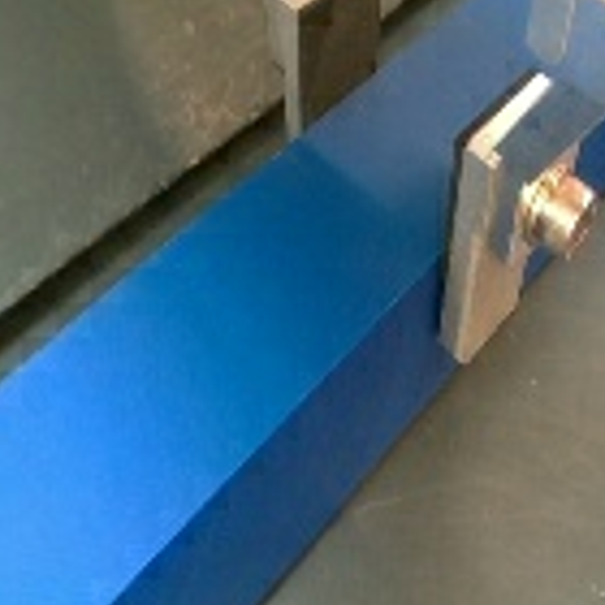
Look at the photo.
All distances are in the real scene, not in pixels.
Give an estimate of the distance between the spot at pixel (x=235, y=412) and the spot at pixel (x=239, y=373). Looks like 0.7 centimeters.
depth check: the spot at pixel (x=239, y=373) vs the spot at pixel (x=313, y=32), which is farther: Looks like the spot at pixel (x=313, y=32).
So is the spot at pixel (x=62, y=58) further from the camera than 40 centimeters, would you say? No.
